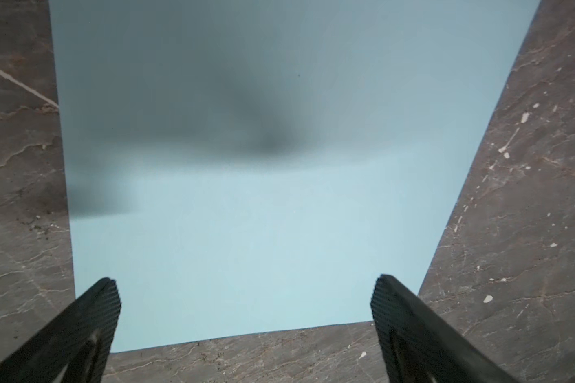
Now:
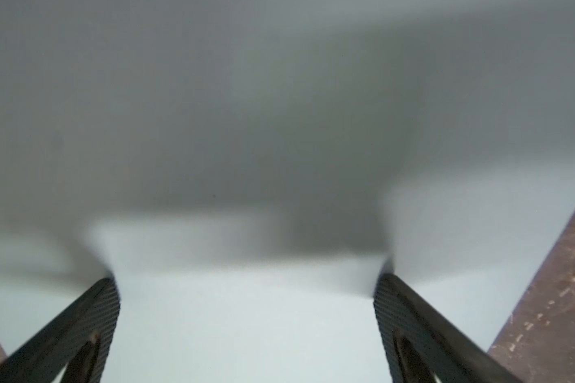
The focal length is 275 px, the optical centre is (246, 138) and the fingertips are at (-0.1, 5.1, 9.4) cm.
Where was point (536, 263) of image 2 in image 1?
[471, 154]
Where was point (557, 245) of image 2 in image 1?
[483, 139]
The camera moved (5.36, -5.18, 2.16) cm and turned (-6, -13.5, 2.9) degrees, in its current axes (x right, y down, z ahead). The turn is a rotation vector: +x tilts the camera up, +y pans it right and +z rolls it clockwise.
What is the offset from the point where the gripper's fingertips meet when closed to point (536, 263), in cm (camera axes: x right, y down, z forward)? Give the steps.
Match in image 1: (471, 154)
Lens distortion: small
Without the rotation = (471, 154) rotated by (6, 13.5, -2.9) degrees = (609, 109)
Disparity in y = 109 - 263 = -154 px
Pixels from centre = 109 - 138 = -29 px
Depth = (focal length * move down - pixels from centre * move ahead) / disparity = (275 * (-5.18) - (-29) * 2.16) / (-154) = (-1424.5 - (-62.64)) / (-154) = -1361.86 / (-154) = 8.8 cm
Right of the camera: about 9.4 cm
Down from the camera: about 3.8 cm
From the fingertips = (right, down, depth) - fingertips = (9.4, 3.8, 8.8) - (-0.1, 5.1, 9.4) = (9.5, -1.3, -0.6) cm
Between the fingers? no
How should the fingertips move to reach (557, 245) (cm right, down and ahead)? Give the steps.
Match in image 1: (483, 139)
Lens distortion: small
Without the rotation = (483, 139) rotated by (6, 13.5, -2.9) degrees = (630, 88)
Disparity in y = 88 - 245 = -157 px
Pixels from centre = 88 - 138 = -50 px
Depth = (focal length * move down - pixels from centre * move ahead) / disparity = (275 * (-5.18) - (-50) * 2.16) / (-157) = (-1424.5 - (-108)) / (-157) = -1316.5 / (-157) = 8.4 cm
Right of the camera: about 9.6 cm
Down from the camera: about 3.1 cm
From the fingertips = (right, down, depth) - fingertips = (9.6, 3.1, 8.4) - (-0.1, 5.1, 9.4) = (9.7, -2.0, -1.0) cm
Between the fingers? no
